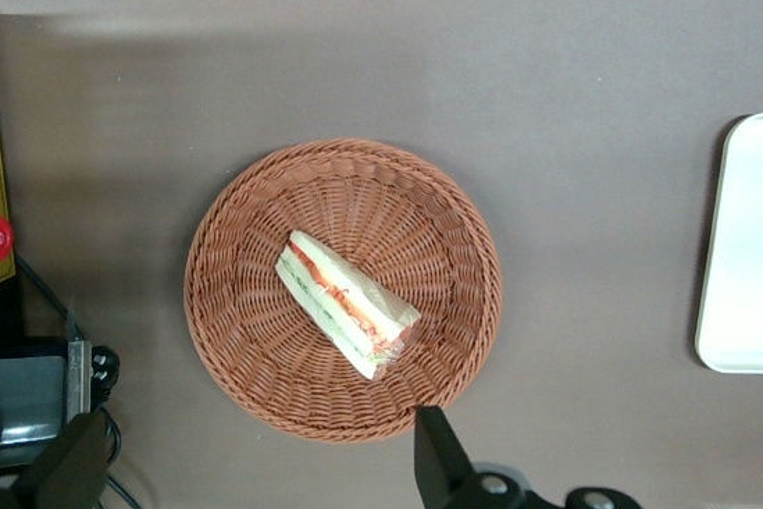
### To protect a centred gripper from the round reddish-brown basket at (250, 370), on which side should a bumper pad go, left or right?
Left.

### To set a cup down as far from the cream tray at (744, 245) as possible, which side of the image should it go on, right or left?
Left.

